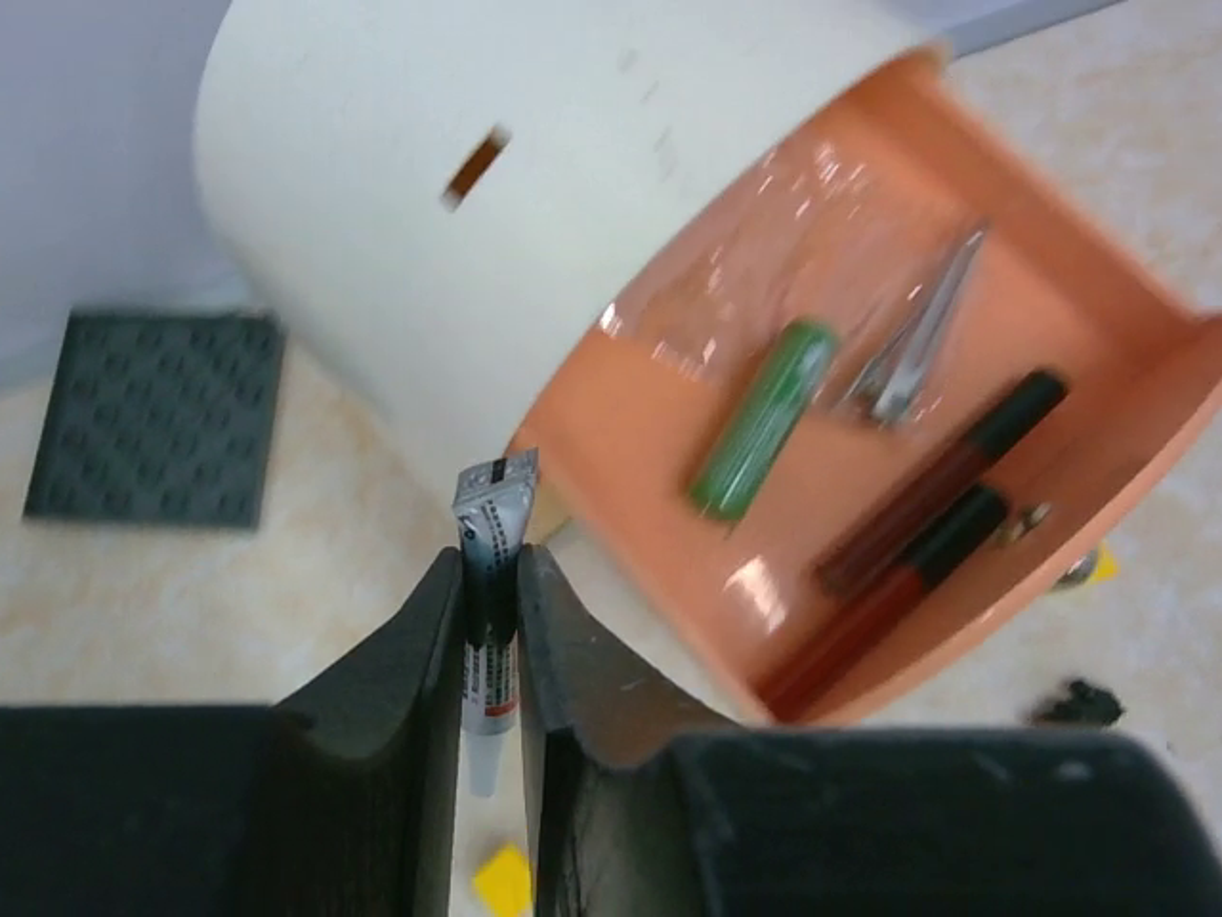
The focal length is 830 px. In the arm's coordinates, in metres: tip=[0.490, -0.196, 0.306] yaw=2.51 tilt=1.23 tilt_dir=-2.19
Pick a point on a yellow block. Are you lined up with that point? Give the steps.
Yellow block: pixel (505, 874)
Going straight down, the gripper lands at: (492, 565)
Gap right in the picture ≈ -0.008 m
Gap up in the picture ≈ -0.078 m
Picture right, in the arm's axes = (cos(yaw), sin(yaw)) = (cos(2.51), sin(2.51)) = (-0.807, 0.590)
Picture up, in the arm's axes = (-sin(yaw), cos(yaw)) = (-0.590, -0.807)
Move = gap right × picture right + gap up × picture up = -0.008 × (-0.807, 0.590) + (-0.078) × (-0.590, -0.807) = (0.052, 0.058) m
Target = tip + move = (0.490, -0.196) + (0.052, 0.058) = (0.542, -0.138) m
Length of the move = √(0.052² + 0.058²) = 0.078 m
Lined up (within 0.02 m)? 0.078 ≥ 0.02, so no
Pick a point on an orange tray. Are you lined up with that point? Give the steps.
Orange tray: pixel (1066, 310)
Going straight down, the gripper lands at: (492, 565)
Gap right in the picture ≈ 0.189 m
Gap up in the picture ≈ 0.111 m
Picture right, in the arm's axes = (cos(yaw), sin(yaw)) = (cos(2.51), sin(2.51)) = (-0.807, 0.590)
Picture up, in the arm's axes = (-sin(yaw), cos(yaw)) = (-0.590, -0.807)
Move = gap right × picture right + gap up × picture up = 0.189 × (-0.807, 0.590) + 0.111 × (-0.590, -0.807) = (-0.218, 0.022) m
Target = tip + move = (0.490, -0.196) + (-0.218, 0.022) = (0.272, -0.174) m
Length of the move = √((-0.218)² + 0.022²) = 0.219 m
Lined up (within 0.02 m)? 0.219 ≥ 0.02, so no
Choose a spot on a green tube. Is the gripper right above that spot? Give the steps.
Green tube: pixel (785, 383)
Going straight down, the gripper lands at: (492, 565)
Gap right in the picture ≈ 0.086 m
Gap up in the picture ≈ 0.076 m
Picture right, in the arm's axes = (cos(yaw), sin(yaw)) = (cos(2.51), sin(2.51)) = (-0.807, 0.590)
Picture up, in the arm's axes = (-sin(yaw), cos(yaw)) = (-0.590, -0.807)
Move = gap right × picture right + gap up × picture up = 0.086 × (-0.807, 0.590) + 0.076 × (-0.590, -0.807) = (-0.114, -0.011) m
Target = tip + move = (0.490, -0.196) + (-0.114, -0.011) = (0.376, -0.207) m
Length of the move = √((-0.114)² + (-0.011)²) = 0.115 m
Lined up (within 0.02 m)? 0.115 ≥ 0.02, so no
